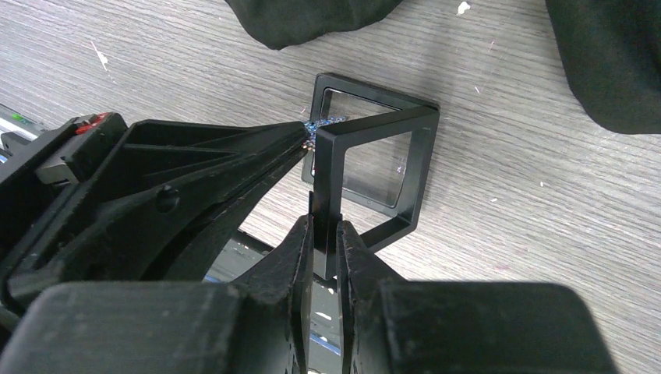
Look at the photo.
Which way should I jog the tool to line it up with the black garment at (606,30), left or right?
right

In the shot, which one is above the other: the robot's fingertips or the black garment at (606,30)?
the black garment at (606,30)

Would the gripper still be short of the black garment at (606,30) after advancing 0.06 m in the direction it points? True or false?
false

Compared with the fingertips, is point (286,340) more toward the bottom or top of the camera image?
bottom

